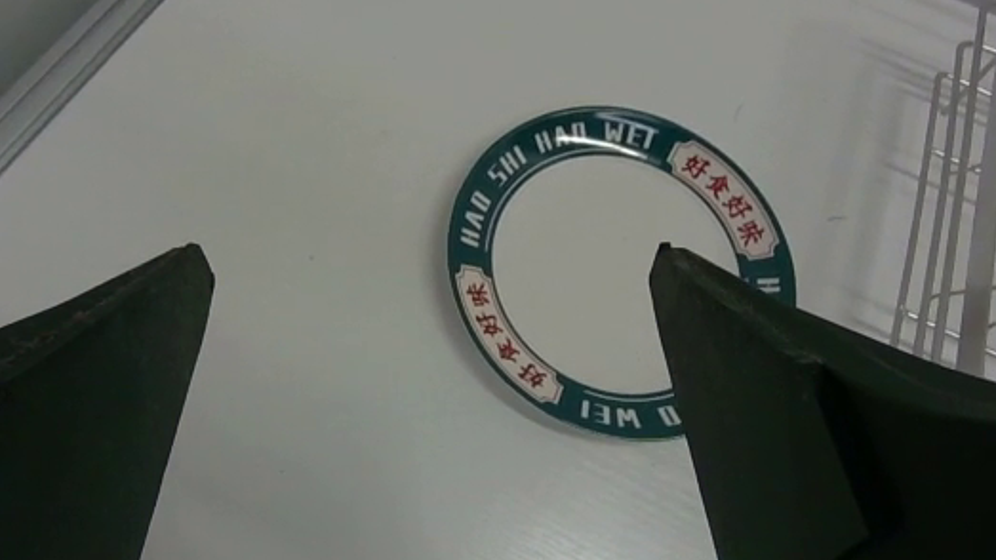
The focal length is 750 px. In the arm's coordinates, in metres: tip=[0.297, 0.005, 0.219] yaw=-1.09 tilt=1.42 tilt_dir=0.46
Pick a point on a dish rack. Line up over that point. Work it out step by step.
Dish rack: at (989, 189)
Spot straight below the gripper: (375, 465)
Error right in the image ≈ 0.258 m
Error up in the image ≈ 0.100 m
Image right, in the arm's axes = (cos(yaw), sin(yaw)) = (cos(-1.09), sin(-1.09)) = (0.462, -0.887)
Image up, in the arm's axes = (-sin(yaw), cos(yaw)) = (0.887, 0.462)
Move = error right × image right + error up × image up = 0.258 × (0.462, -0.887) + 0.100 × (0.887, 0.462) = (0.208, -0.183) m
New position = tip + move = (0.297, 0.005) + (0.208, -0.183) = (0.505, -0.178) m
Distance to move = √(0.208² + (-0.183)²) = 0.277 m
Lined up before moving (within 0.02 m)? 0.277 ≥ 0.02, so no
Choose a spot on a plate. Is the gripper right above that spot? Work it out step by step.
Plate: at (564, 208)
Spot straight below the gripper: (375, 465)
Error right in the image ≈ 0.094 m
Error up in the image ≈ 0.133 m
Image right, in the arm's axes = (cos(yaw), sin(yaw)) = (cos(-1.09), sin(-1.09)) = (0.462, -0.887)
Image up, in the arm's axes = (-sin(yaw), cos(yaw)) = (0.887, 0.462)
Move = error right × image right + error up × image up = 0.094 × (0.462, -0.887) + 0.133 × (0.887, 0.462) = (0.161, -0.022) m
New position = tip + move = (0.297, 0.005) + (0.161, -0.022) = (0.458, -0.017) m
Distance to move = √(0.161² + (-0.022)²) = 0.162 m
Lined up (within 0.02 m)? 0.162 ≥ 0.02, so no
